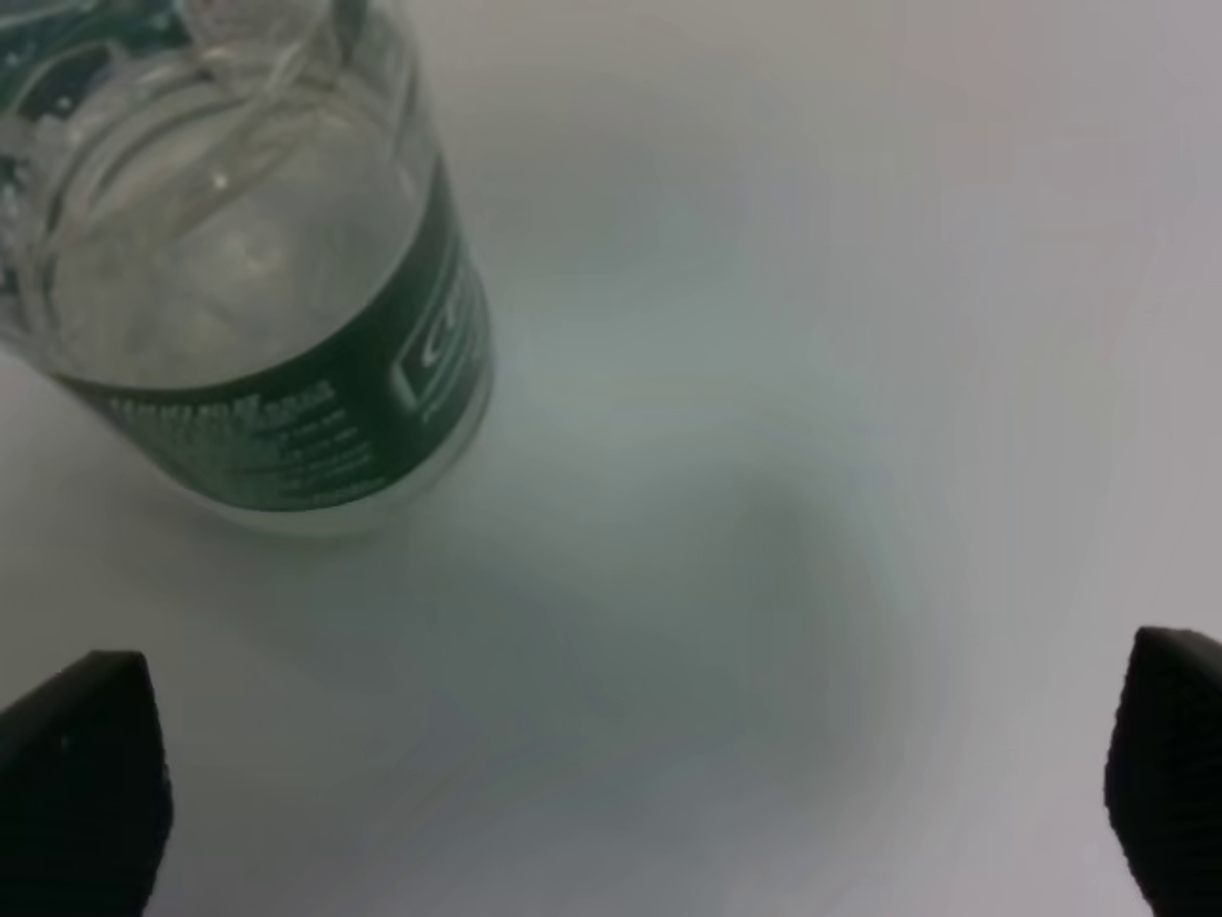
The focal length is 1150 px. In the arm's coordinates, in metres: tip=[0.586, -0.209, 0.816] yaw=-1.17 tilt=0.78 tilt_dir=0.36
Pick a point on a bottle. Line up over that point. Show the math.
Bottle: at (329, 333)
Spot straight below the gripper: (624, 817)
Error right in the picture ≈ -0.033 m
Error up in the picture ≈ 0.040 m
Picture right, in the arm's axes = (cos(yaw), sin(yaw)) = (cos(-1.17), sin(-1.17)) = (0.390, -0.921)
Picture up, in the arm's axes = (-sin(yaw), cos(yaw)) = (0.921, 0.390)
Move = error right × picture right + error up × picture up = -0.033 × (0.390, -0.921) + 0.040 × (0.921, 0.390) = (0.024, 0.046) m
Goal = tip + move = (0.586, -0.209) + (0.024, 0.046) = (0.610, -0.163) m
Distance to move = √(0.024² + 0.046²) = 0.052 m
Lined up before the move (within 0.02 m)? 0.052 ≥ 0.02, so no
